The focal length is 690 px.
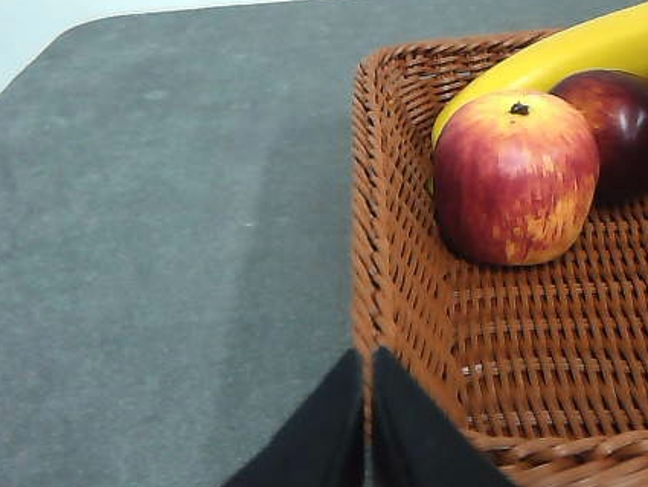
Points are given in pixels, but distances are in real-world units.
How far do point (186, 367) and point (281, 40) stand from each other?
392 mm

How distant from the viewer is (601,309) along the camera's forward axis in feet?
0.926

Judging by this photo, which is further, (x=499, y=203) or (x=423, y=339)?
(x=499, y=203)

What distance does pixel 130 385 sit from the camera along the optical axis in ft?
0.960

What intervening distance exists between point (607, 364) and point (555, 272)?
0.177 ft

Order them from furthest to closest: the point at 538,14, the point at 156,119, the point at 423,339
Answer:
the point at 538,14 → the point at 156,119 → the point at 423,339

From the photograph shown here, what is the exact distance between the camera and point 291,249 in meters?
0.354

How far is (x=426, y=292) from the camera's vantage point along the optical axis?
0.892 feet

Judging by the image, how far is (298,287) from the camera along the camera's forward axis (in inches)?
12.92

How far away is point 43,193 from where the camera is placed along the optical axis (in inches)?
16.89

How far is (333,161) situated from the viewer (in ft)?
1.384

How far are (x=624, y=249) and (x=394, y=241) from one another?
0.123m

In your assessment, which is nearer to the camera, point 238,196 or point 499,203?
point 499,203

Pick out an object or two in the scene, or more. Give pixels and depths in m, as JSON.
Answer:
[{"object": "dark purple plum", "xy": [624, 124], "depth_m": 0.304}, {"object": "wicker basket", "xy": [603, 368], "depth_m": 0.258}, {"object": "red apple", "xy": [514, 174], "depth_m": 0.267}, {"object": "banana", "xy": [630, 43], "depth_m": 0.330}]

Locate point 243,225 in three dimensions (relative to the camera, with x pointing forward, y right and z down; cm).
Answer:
(37.7, -4.3, -1.0)

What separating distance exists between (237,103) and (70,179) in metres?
0.132

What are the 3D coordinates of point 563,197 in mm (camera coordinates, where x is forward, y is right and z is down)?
(272, 96, -18)

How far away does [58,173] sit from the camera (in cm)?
44.7
